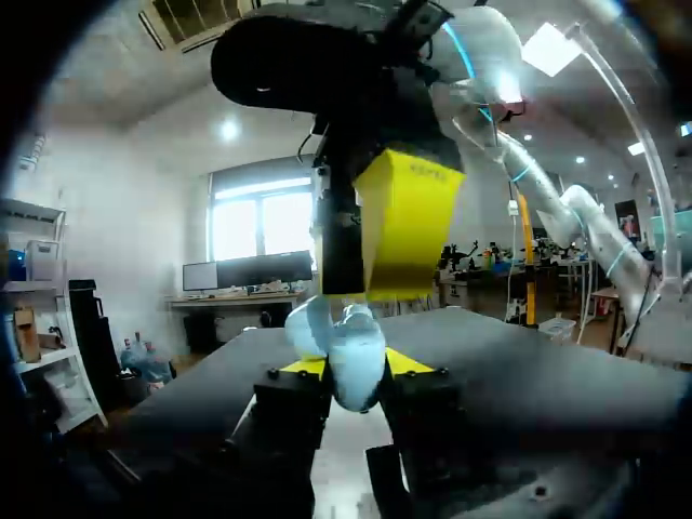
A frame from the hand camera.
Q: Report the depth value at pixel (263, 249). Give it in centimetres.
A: 283.7 centimetres
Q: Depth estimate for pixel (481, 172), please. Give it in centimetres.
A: 285.5 centimetres
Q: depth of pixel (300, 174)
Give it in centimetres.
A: 281.9 centimetres
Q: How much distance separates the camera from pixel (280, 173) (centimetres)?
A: 279.6 centimetres
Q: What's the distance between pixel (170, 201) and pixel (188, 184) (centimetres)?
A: 50.9 centimetres
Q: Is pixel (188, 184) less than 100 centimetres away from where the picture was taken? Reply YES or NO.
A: NO
